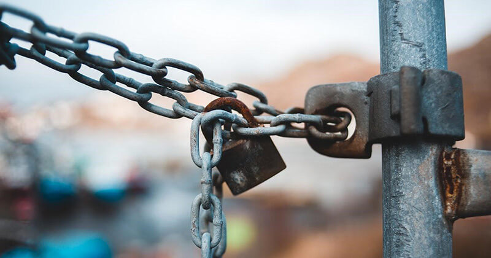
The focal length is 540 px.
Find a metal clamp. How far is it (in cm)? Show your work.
Position in the image: (391, 109)
Edge pixels: (305, 113), (462, 99)
Apparent size = sqrt((462 - 305)^2 + (113 - 99)^2) = 158 px
True size ≈ 10.9 cm
Distance from the camera = focal length * true size / apparent size = 540 * 10.9 / 158 = 37.3 cm
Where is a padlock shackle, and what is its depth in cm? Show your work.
Position in the image: (234, 107)
Edge pixels: (212, 101), (258, 123)
Apparent size = sqrt((258 - 212)^2 + (123 - 101)^2) = 51 px
True size ≈ 3.9 cm
Distance from the camera = focal length * true size / apparent size = 540 * 3.9 / 51 = 41.3 cm
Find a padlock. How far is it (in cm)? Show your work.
Position in the image: (245, 152)
Edge pixels: (223, 98), (257, 184)
Apparent size = sqrt((257 - 223)^2 + (184 - 98)^2) = 92 px
True size ≈ 7.2 cm
Distance from the camera = focal length * true size / apparent size = 540 * 7.2 / 92 = 42.3 cm
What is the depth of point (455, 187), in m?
0.37
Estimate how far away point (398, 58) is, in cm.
38.9
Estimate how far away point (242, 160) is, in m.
0.42
